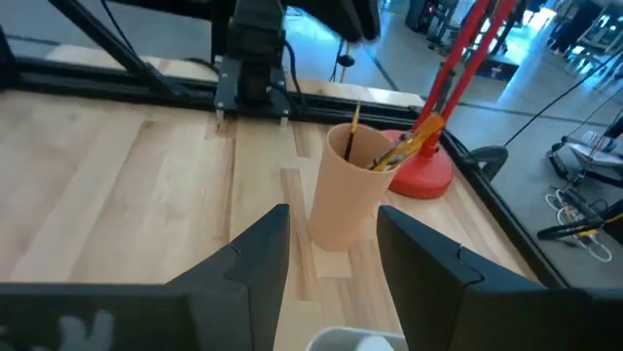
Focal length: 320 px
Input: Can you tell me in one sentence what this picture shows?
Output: A robot's dark gripper fingers reach over a wooden table where a peach-coloured cup holds a few thin items, with a red stand behind it and a workspace floor in the background.
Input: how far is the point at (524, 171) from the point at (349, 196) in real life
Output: 255 cm
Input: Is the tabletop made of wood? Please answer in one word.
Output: Yes
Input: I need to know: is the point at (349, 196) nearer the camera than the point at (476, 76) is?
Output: yes
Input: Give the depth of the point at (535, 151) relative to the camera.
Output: 260 cm
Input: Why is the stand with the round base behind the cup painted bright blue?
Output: The stand is actually red, not blue.
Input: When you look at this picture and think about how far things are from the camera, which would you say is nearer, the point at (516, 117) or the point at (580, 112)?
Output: the point at (516, 117)
